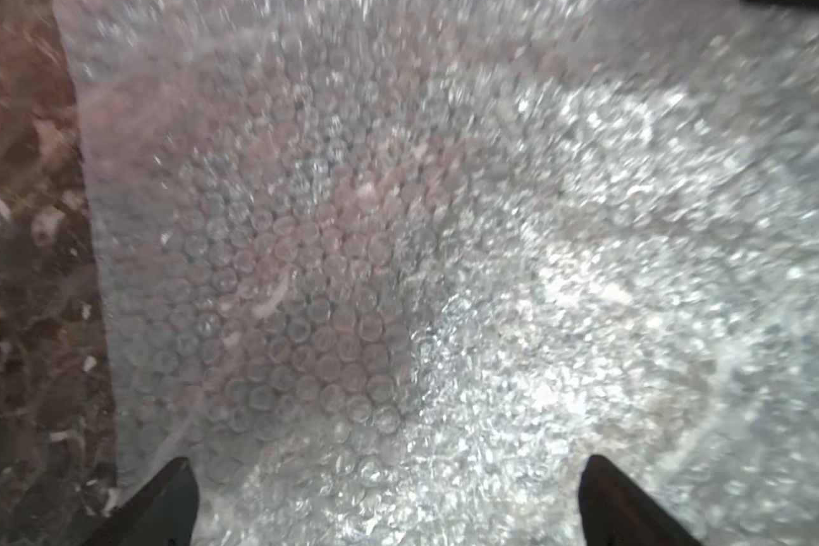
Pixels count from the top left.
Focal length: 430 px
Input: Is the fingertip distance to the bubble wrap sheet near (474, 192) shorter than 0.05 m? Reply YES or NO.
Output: NO
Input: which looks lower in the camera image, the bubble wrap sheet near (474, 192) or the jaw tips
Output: the jaw tips
